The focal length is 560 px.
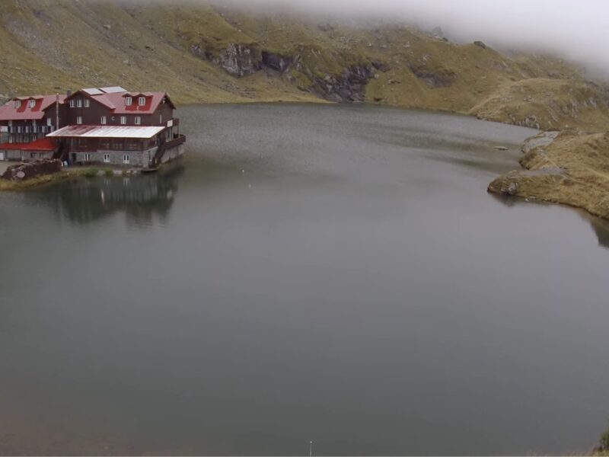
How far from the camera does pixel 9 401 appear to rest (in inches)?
1164

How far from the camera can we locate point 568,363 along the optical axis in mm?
37156

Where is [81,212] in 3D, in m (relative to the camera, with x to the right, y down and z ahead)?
(-24.86, -1.83, 62.81)

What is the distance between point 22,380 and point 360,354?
65.7ft

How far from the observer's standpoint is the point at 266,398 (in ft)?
103

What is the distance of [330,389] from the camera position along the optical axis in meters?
32.4

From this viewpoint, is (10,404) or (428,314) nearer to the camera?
(10,404)

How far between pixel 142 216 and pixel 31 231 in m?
11.5

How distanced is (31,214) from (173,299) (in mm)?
27102

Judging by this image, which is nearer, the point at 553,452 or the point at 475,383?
the point at 553,452

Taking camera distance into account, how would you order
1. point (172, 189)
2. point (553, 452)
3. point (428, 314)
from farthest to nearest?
point (172, 189) > point (428, 314) > point (553, 452)

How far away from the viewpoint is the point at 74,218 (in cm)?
6038

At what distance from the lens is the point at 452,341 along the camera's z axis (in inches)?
1528

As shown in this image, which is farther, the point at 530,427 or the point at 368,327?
the point at 368,327

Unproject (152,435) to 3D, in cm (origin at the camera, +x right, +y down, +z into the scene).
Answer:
(-753, 1025, 2791)

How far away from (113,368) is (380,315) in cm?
1904

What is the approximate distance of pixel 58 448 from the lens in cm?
2655

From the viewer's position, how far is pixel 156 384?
32031 mm

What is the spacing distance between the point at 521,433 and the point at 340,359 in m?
11.1

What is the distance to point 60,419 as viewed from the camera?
93.5ft

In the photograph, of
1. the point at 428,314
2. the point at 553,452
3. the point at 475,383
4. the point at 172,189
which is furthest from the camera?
the point at 172,189

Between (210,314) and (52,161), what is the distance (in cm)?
4656

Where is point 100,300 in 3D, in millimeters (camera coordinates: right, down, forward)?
(-15246, 5366, 41969)
